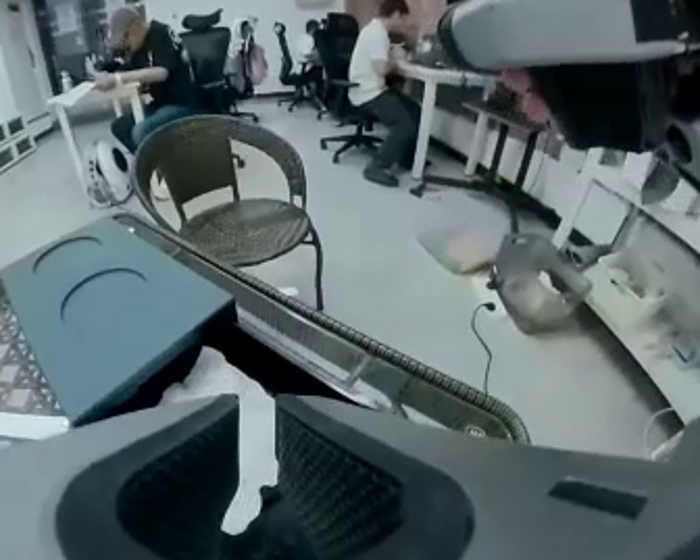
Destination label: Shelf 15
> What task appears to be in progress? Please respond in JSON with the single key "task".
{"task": "handling a crumpled white item with a gripper"}
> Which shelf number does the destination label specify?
Shelf 15
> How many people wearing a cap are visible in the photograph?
There is one person wearing a cap.
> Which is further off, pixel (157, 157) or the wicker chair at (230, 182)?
Of the two, pixel (157, 157) and the wicker chair at (230, 182), the farther is the wicker chair at (230, 182).
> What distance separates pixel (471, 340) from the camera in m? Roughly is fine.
Pixel (471, 340) has a depth from the camera of 1.2m.
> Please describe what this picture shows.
The picture shows a wide-angle view of an indoor workspace with seated people, desks and various chairs, with a crumpled white item lying near dark gripper parts in the foreground.
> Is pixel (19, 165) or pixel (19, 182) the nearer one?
Weighing pixel (19, 165) against pixel (19, 182) for camera distance, the nearer is pixel (19, 182).
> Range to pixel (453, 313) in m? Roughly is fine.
The camera sees pixel (453, 313) at a depth of 1.3m.
